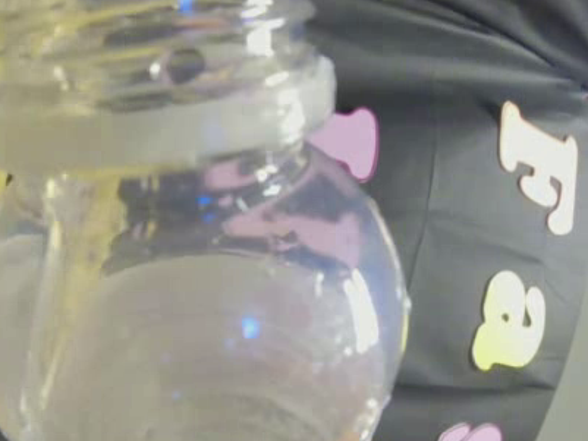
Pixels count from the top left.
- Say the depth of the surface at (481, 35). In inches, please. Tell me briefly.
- From where the picture was taken, the surface at (481, 35) is about 43.5 inches away.
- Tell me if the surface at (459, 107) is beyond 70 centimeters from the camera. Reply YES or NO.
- YES
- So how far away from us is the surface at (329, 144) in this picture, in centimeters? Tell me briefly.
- The camera is separated from the surface at (329, 144) by 91.4 centimeters.
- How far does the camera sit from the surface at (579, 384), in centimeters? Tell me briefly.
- Measured from the camera, the surface at (579, 384) is 129.4 centimeters away.
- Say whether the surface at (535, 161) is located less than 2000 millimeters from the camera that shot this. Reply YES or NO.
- YES
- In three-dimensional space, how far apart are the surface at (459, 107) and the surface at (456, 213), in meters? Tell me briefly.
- The real-world distance between the surface at (459, 107) and the surface at (456, 213) is approximately 0.286 meters.
